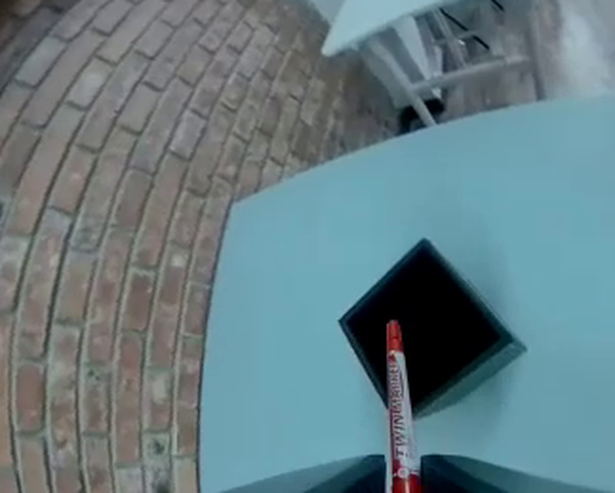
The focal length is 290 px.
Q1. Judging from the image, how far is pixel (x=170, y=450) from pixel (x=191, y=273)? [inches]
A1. about 13.7 in

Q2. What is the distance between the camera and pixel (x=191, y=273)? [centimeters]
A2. about 59.4 cm

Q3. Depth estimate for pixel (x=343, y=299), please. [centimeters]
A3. about 34.9 cm

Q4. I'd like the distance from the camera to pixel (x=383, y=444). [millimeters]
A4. about 245 mm

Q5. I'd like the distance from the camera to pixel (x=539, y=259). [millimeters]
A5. about 201 mm

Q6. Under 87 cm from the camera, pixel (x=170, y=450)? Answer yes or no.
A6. yes

